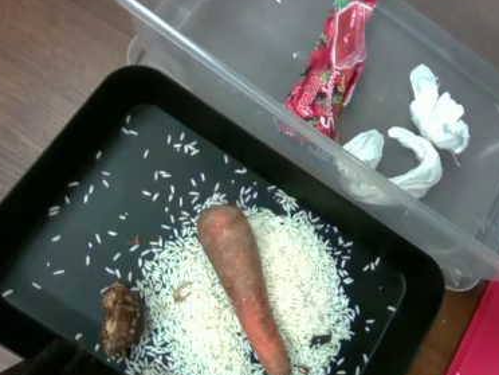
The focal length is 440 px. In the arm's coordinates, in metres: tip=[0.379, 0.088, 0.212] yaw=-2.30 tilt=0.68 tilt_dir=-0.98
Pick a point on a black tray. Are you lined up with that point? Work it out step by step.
Black tray: at (19, 234)
Going straight down, the gripper lands at: (237, 316)
Offset right in the picture ≈ -0.145 m
Offset up in the picture ≈ 0.053 m
Picture right, in the arm's axes = (cos(yaw), sin(yaw)) = (cos(-2.30), sin(-2.30)) = (-0.666, -0.746)
Picture up, in the arm's axes = (-sin(yaw), cos(yaw)) = (0.746, -0.666)
Move = offset right · picture right + offset up · picture up = -0.145 · (-0.666, -0.746) + 0.053 · (0.746, -0.666) = (0.136, 0.073) m
Target = tip + move = (0.379, 0.088) + (0.136, 0.073) = (0.515, 0.161) m
Distance to move = √(0.136² + 0.073²) = 0.154 m
Lined up (within 0.02 m)? 0.154 ≥ 0.02, so no
